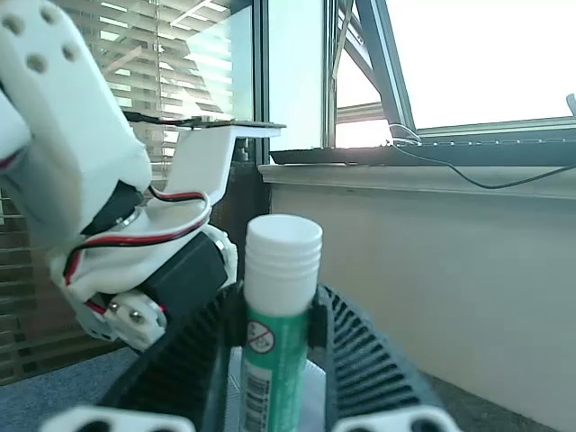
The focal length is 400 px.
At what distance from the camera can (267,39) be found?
2.582 feet

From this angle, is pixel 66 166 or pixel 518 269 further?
pixel 518 269

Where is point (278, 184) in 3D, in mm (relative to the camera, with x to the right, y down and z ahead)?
(-39, -61, 768)

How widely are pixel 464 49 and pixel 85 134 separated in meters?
0.87

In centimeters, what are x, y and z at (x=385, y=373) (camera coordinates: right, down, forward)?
(1.9, 3.4, 8.9)

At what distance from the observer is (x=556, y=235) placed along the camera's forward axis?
0.41 m

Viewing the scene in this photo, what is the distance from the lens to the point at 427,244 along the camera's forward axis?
1.737 feet

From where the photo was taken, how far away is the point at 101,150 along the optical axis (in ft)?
0.42

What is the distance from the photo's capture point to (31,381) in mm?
525

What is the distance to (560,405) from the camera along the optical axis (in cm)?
42.1

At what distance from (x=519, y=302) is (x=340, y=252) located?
273 millimetres

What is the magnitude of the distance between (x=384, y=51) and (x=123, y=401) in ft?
3.23

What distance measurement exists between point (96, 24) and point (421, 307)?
0.65 meters

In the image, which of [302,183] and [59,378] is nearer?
[59,378]

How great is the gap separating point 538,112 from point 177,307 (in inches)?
31.83

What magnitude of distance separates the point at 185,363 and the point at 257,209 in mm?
693

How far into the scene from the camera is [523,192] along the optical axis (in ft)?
1.37

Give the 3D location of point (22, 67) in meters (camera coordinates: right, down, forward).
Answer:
(-0.075, -0.040, 0.110)

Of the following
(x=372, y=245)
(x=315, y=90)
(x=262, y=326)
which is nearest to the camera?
(x=262, y=326)

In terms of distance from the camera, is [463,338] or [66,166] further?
[463,338]

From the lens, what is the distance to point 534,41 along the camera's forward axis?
0.73 meters

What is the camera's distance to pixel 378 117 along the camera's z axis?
101.2 centimetres

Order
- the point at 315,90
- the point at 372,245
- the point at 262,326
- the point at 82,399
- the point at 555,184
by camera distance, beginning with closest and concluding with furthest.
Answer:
the point at 262,326, the point at 555,184, the point at 82,399, the point at 372,245, the point at 315,90
